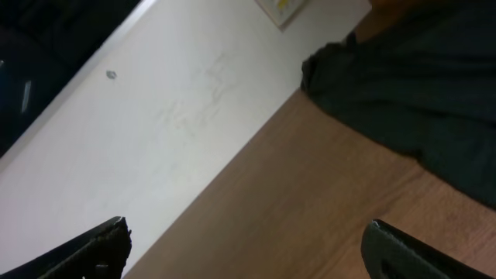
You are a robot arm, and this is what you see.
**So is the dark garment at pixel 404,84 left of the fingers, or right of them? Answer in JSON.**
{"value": "right"}

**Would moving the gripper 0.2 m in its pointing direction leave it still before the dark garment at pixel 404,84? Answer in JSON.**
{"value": true}

